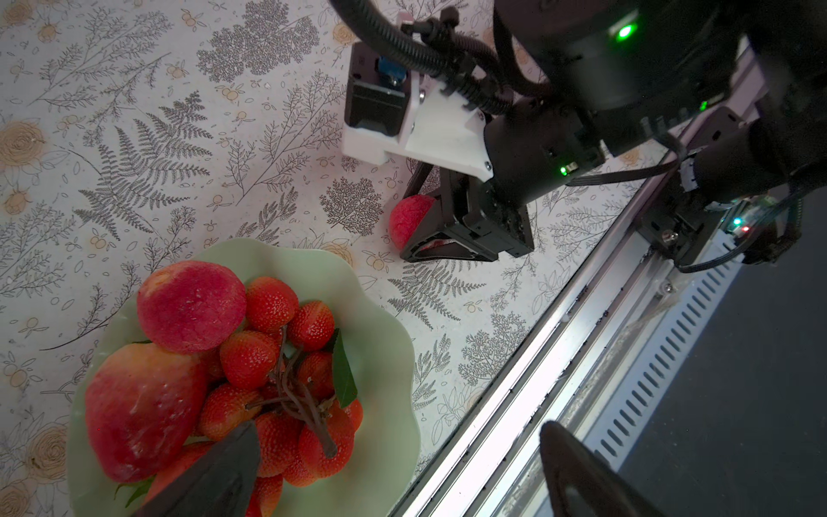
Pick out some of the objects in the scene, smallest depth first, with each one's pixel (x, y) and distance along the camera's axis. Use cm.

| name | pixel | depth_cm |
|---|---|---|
| red peach | [143, 403] | 16.4 |
| red peach | [185, 306] | 16.8 |
| light green bowl | [380, 351] | 22.2 |

